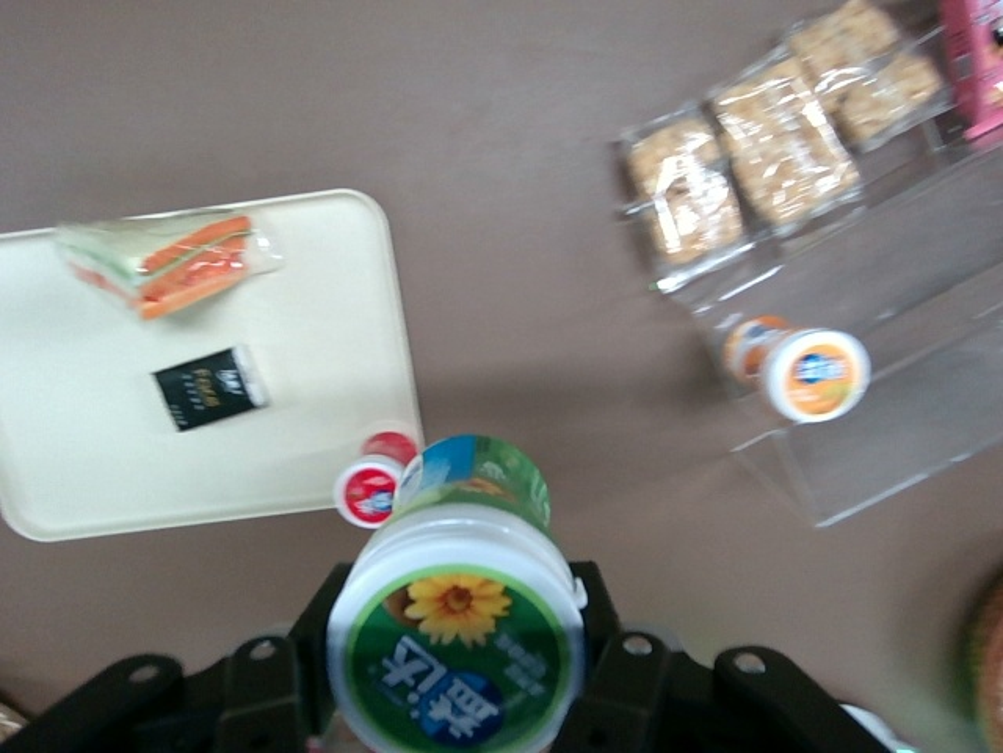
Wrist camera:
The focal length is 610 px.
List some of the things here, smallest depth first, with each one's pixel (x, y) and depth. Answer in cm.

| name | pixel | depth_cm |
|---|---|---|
| wrapped sandwich | [160, 265] | 40.8 |
| black small packet | [221, 385] | 49.9 |
| white tray | [90, 446] | 52.8 |

